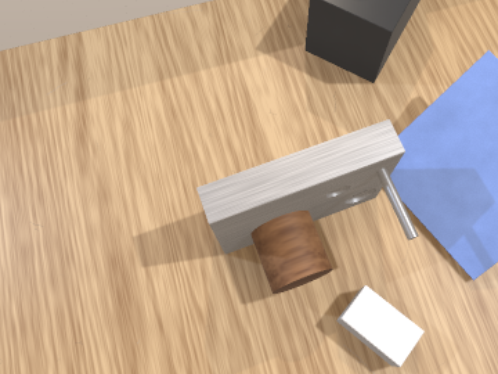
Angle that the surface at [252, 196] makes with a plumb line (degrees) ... 90
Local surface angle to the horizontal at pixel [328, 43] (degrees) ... 90
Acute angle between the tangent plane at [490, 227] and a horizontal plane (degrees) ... 33
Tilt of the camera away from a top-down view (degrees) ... 18
